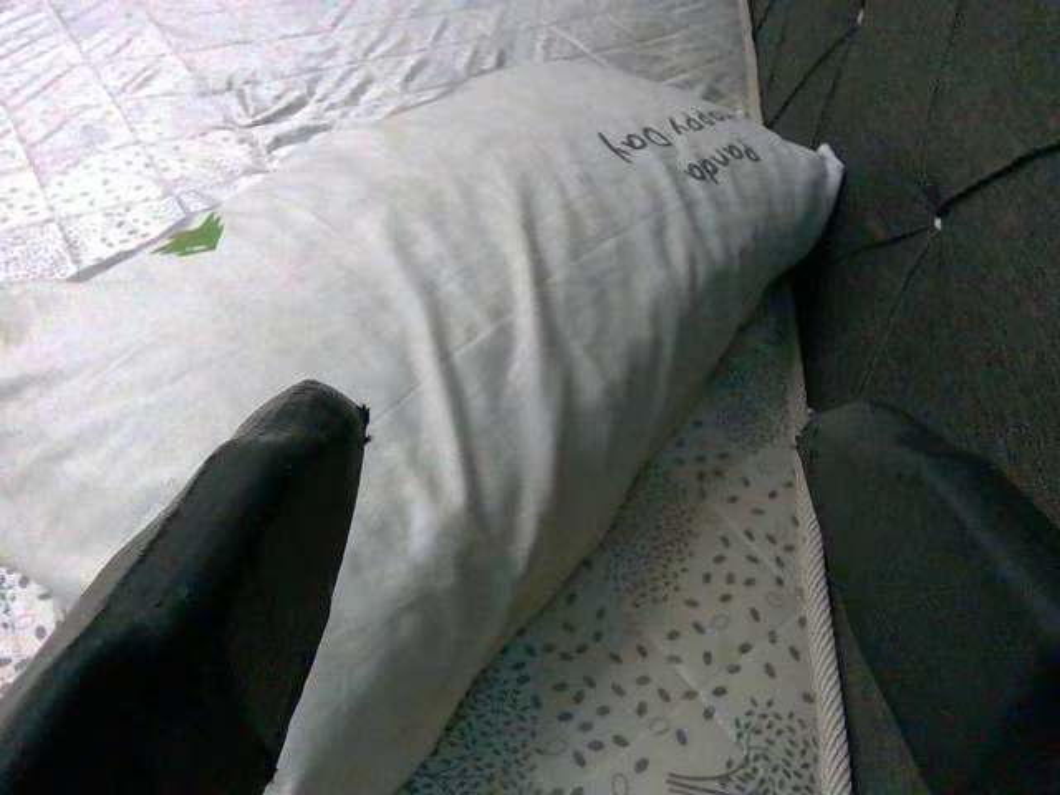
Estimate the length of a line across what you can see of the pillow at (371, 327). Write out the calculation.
Actual size: about 28.3 cm
Edges: (222, 207), (611, 521)
Size in pixels = sqrt((611 - 222)^2 + (521 - 207)^2) = 500 px
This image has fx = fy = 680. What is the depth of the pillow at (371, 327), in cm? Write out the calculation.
Depth = focal length * actual size / size in pixels = 680 * 28.3 / 500 = 38.5 cm
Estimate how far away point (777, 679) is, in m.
0.383
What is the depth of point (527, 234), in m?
0.370
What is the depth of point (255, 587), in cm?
6.4
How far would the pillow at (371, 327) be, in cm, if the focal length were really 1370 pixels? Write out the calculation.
Depth = focal length * actual size / size in pixels = 1370 * 28.3 / 500 = 77.5 cm
